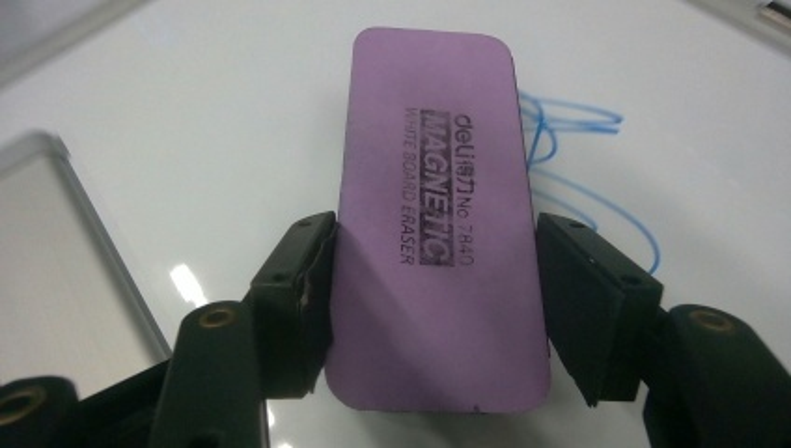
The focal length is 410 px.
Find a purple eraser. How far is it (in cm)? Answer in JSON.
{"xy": [437, 350], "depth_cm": 8.5}
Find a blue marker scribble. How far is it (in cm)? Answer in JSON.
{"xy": [599, 122], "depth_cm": 14.7}
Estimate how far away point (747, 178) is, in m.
0.13
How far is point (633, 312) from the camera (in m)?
0.07
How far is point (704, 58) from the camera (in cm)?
15.3
